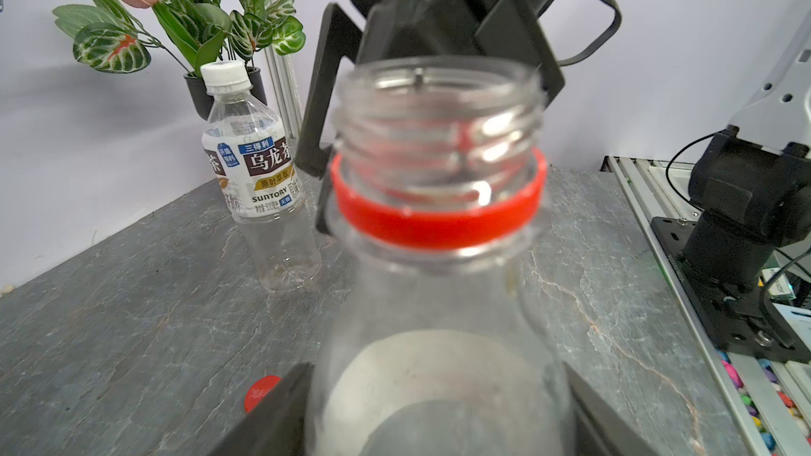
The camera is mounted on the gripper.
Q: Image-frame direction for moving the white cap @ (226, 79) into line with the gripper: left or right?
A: Right
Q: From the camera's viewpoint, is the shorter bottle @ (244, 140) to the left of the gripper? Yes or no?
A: Yes
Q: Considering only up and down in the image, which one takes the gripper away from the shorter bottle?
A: Down
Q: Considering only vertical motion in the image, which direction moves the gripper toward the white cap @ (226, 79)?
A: Up
